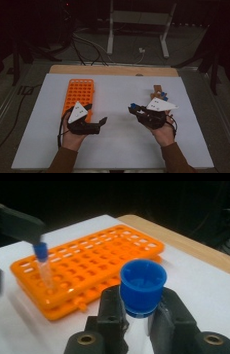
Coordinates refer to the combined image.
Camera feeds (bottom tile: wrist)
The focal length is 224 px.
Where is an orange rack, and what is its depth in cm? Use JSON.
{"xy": [93, 267], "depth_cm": 34.4}
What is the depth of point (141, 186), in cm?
152.3
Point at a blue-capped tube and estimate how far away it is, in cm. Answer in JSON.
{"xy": [142, 319], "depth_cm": 8.8}
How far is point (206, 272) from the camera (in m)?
0.416
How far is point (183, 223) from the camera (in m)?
1.528
